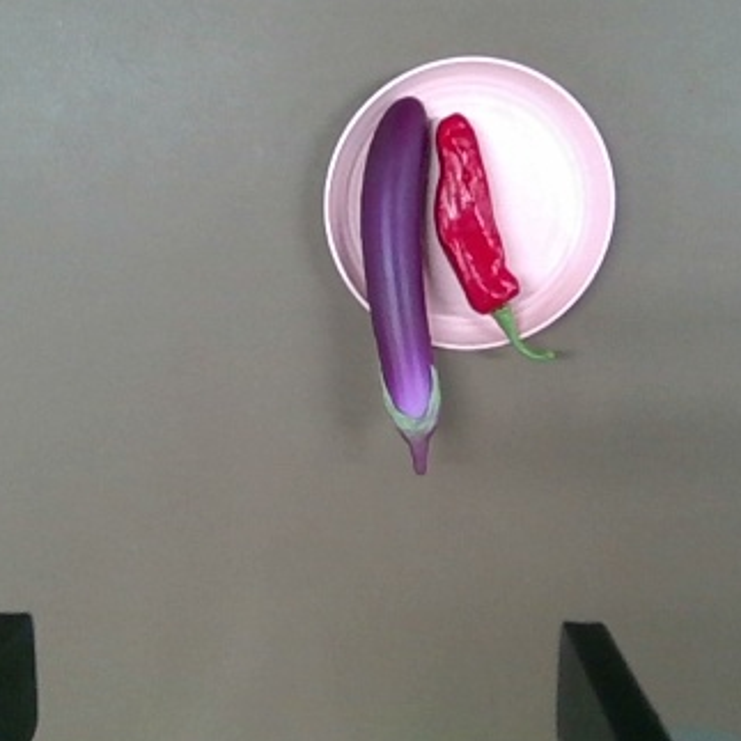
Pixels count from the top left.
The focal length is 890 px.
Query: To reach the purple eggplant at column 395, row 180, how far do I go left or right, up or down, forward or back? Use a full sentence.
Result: Reaching the purple eggplant means the fingers travel 3.7 cm to the right, 12.7 cm up and 42.2 cm forward.
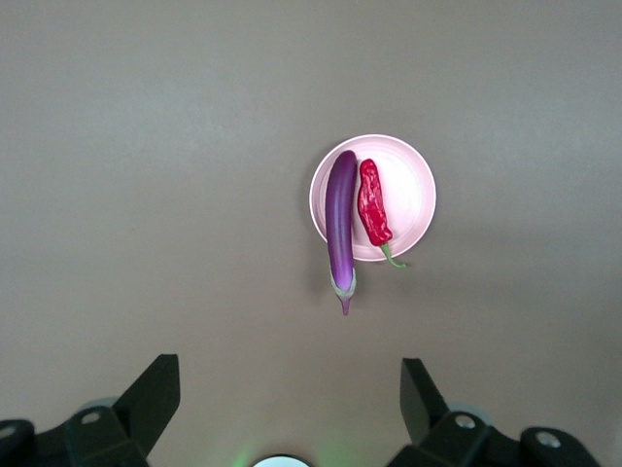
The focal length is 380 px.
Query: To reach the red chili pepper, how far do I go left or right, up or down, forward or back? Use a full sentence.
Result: Reaching the red chili pepper means the fingers travel 9.9 cm to the right, 6.3 cm up and 41.8 cm forward.
